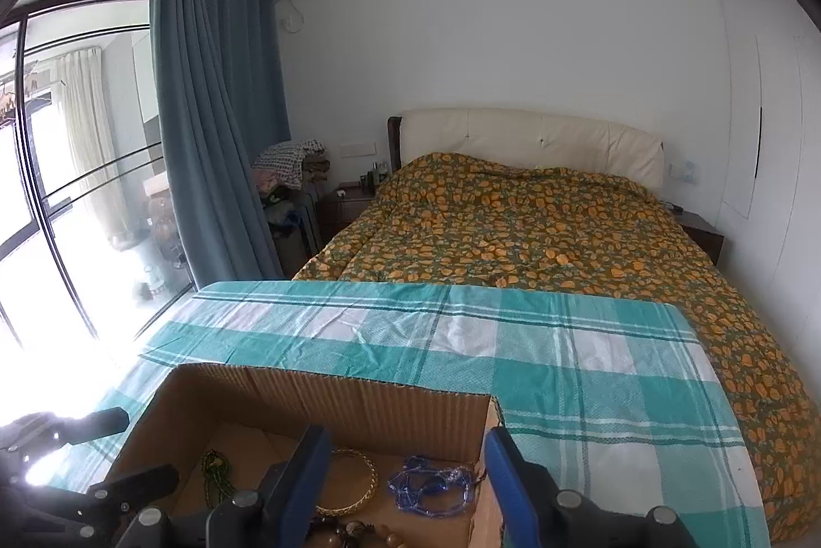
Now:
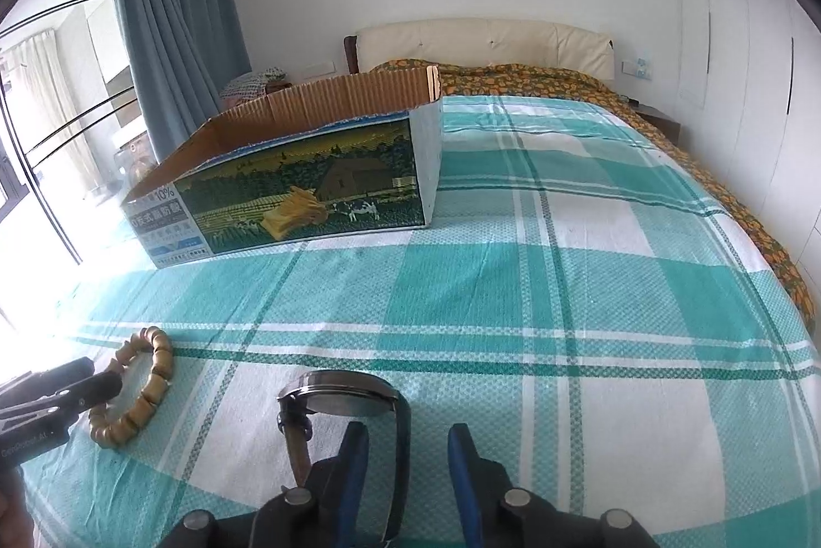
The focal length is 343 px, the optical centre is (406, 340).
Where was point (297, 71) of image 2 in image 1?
[336, 147]
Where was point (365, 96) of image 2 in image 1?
[389, 412]
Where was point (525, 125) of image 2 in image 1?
[599, 415]
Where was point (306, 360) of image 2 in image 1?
out of view
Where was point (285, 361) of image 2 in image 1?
out of view
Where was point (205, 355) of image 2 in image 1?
out of view
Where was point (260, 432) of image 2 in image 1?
out of view
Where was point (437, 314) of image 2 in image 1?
out of view
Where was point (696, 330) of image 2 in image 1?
out of view
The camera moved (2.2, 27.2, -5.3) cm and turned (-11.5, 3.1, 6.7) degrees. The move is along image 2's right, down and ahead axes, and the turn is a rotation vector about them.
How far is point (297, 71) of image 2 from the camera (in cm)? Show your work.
Same point in image 1: (336, 147)
Lens distortion: too large to triangulate
Depth by eye ≈ 179.6 cm
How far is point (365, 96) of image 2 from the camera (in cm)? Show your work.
Same point in image 1: (389, 412)
Lens distortion: too large to triangulate
Depth by eye ≈ 30.5 cm
